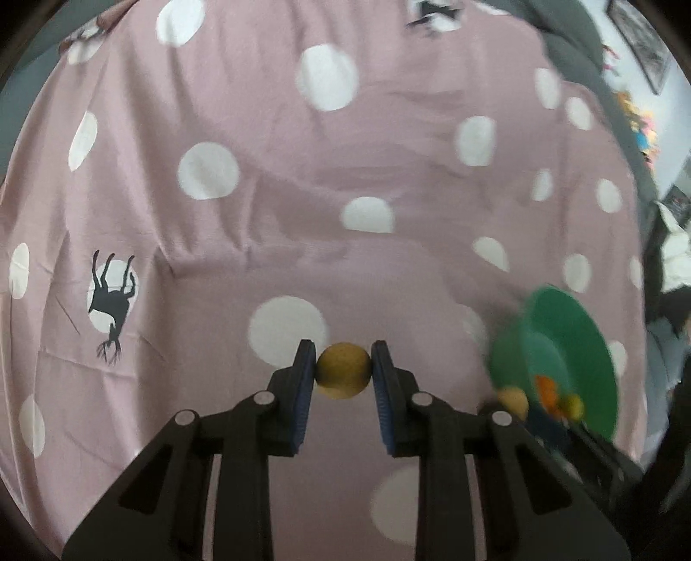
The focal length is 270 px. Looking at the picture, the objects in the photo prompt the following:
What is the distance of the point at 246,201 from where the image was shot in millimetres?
252

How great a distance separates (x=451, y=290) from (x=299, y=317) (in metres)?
0.155

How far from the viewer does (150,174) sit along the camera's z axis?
0.187 m

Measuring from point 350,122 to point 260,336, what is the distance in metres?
0.232

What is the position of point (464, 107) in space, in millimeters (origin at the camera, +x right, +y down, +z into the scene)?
(140, -207, 240)

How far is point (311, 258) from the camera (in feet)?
0.857

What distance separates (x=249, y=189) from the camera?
259 mm

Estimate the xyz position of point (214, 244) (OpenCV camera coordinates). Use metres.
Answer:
(-0.123, -0.035, 0.225)

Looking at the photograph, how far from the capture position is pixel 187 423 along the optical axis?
0.065 m

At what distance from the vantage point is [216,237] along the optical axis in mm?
227

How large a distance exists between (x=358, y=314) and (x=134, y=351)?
206 millimetres

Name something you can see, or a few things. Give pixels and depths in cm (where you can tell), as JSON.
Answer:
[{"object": "bowl", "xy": [574, 327]}, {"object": "small round yellow-brown fruit", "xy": [343, 376], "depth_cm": 11.1}]

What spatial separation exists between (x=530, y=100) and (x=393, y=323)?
36.2 centimetres

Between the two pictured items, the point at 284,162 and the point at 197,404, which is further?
the point at 284,162

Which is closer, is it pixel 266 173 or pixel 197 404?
pixel 197 404

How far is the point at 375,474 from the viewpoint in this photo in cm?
16.7

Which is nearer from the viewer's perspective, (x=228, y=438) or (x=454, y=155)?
(x=228, y=438)

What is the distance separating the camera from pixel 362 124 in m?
0.246
